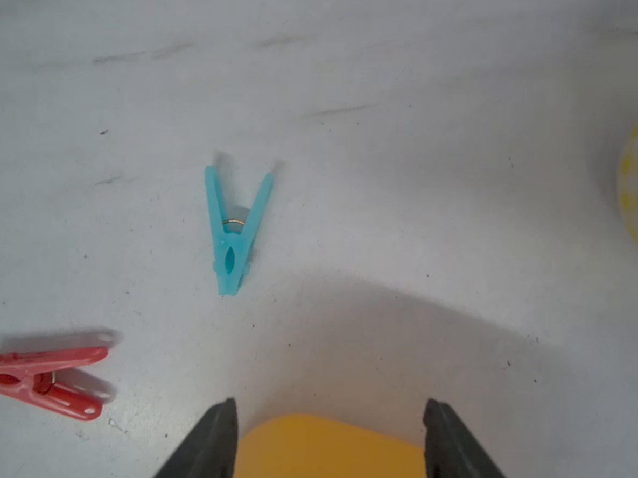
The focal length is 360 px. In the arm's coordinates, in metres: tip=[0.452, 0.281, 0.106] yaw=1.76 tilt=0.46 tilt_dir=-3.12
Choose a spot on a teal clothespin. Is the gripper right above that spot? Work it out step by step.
Teal clothespin: at (234, 243)
Going straight down, the gripper lands at: (320, 324)
Offset right in the image: about -0.041 m
Offset up in the image: about 0.038 m
Image right, in the arm's axes = (cos(yaw), sin(yaw)) = (cos(1.76), sin(1.76)) = (-0.188, 0.982)
Image up, in the arm's axes = (-sin(yaw), cos(yaw)) = (-0.982, -0.188)
Move = offset right * image right + offset up * image up = -0.041 * (-0.188, 0.982) + 0.038 * (-0.982, -0.188) = (-0.030, -0.047) m
New position = tip + move = (0.452, 0.281) + (-0.030, -0.047) = (0.422, 0.234) m
Distance to move = sqrt((-0.030)^2 + (-0.047)^2) = 0.056 m
Lined up (within 0.02 m)? 0.056 >= 0.02, so no
